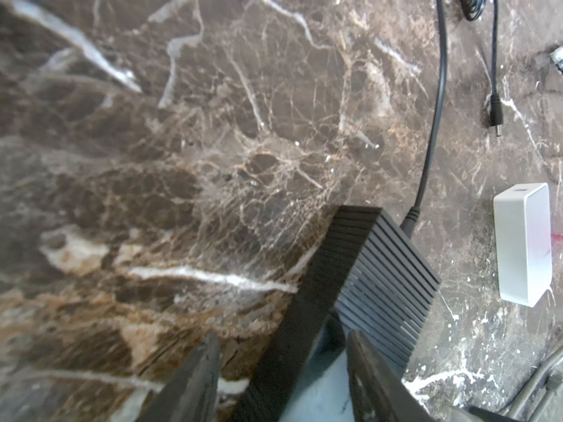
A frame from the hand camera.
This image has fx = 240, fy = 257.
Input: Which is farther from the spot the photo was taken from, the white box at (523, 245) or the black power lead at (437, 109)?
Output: Farther: the white box
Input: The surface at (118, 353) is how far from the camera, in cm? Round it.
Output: Looks like 8 cm.
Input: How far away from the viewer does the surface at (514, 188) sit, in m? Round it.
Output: Approximately 0.24 m.
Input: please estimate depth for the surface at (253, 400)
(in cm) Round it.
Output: 10 cm.
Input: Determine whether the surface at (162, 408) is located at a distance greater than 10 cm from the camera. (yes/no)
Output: No
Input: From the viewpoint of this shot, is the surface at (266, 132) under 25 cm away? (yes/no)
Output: Yes
